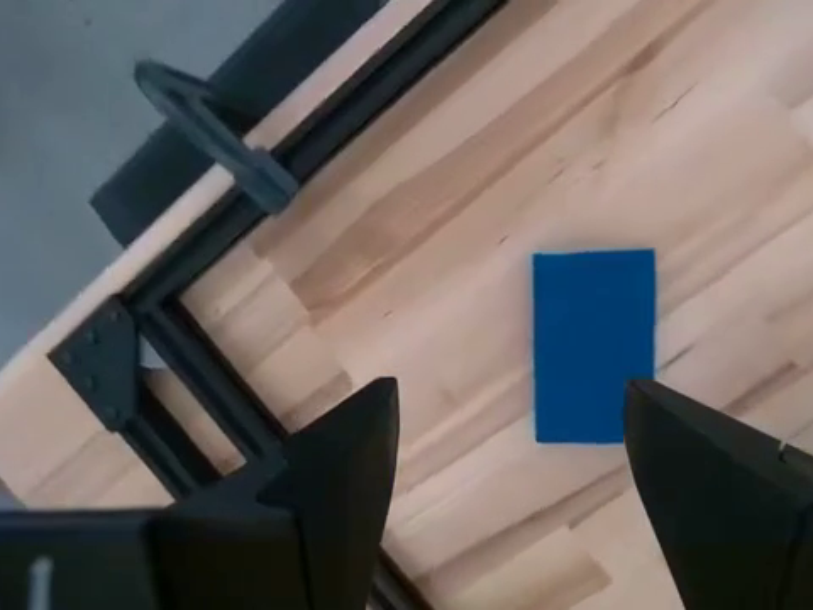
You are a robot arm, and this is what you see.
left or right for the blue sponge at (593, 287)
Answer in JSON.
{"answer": "right"}

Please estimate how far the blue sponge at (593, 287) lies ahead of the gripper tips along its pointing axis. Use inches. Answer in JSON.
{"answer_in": 6.9}

